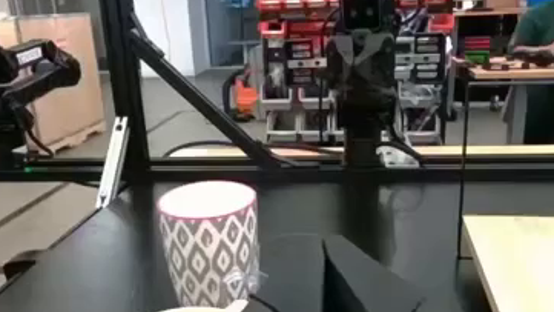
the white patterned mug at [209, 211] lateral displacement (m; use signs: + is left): 0.051
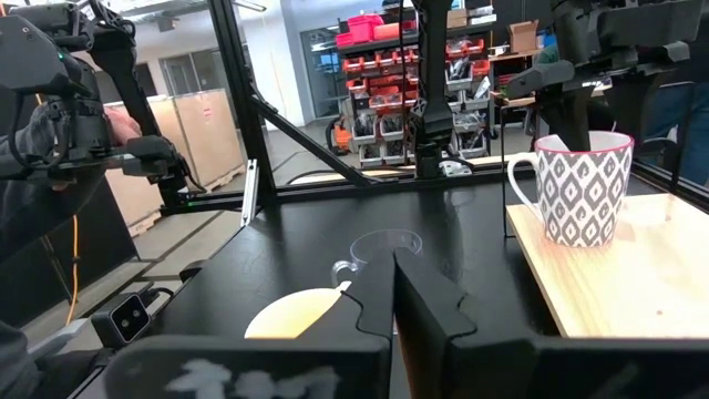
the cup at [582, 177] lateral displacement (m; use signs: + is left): -0.183
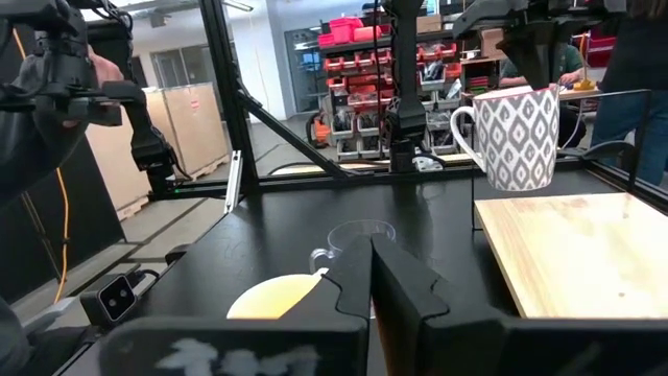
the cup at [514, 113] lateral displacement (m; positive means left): -0.163
